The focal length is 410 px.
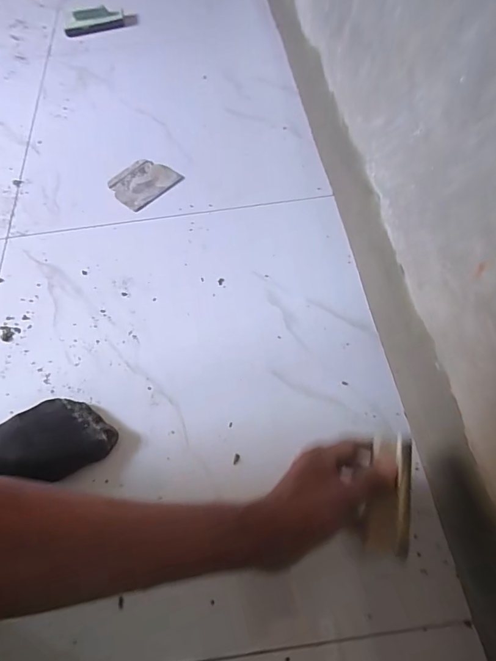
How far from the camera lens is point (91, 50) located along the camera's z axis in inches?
42.96

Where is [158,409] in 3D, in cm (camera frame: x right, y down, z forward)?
(-11.4, 10.1, 52.7)

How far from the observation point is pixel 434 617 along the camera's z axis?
1.315 ft

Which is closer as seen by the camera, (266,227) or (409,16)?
(409,16)

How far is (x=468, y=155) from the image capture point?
0.320 metres

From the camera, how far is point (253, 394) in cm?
53.4

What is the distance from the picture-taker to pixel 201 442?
1.641 feet

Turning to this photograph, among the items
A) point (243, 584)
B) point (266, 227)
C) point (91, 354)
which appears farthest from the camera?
point (266, 227)

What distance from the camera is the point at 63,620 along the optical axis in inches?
16.22

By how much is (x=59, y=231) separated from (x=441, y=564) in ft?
2.357

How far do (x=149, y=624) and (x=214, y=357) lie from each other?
0.303m

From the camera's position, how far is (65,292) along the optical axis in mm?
634

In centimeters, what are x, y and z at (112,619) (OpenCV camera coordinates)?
(-13.6, 29.0, 41.4)

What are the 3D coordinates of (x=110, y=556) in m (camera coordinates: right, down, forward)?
(-0.096, 0.158, 0.288)

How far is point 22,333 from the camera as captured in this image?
598mm

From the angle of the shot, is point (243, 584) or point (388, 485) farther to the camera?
point (243, 584)

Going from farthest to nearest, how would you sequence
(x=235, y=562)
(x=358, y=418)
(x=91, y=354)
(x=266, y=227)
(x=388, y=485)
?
(x=266, y=227), (x=91, y=354), (x=358, y=418), (x=388, y=485), (x=235, y=562)

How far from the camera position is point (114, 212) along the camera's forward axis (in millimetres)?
724

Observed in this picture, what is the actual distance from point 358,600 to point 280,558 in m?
0.135

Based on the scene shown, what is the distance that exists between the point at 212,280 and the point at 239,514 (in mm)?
377

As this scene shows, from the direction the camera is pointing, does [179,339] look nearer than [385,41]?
No

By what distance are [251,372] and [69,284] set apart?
12.74 inches

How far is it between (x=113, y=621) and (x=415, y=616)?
0.298 metres
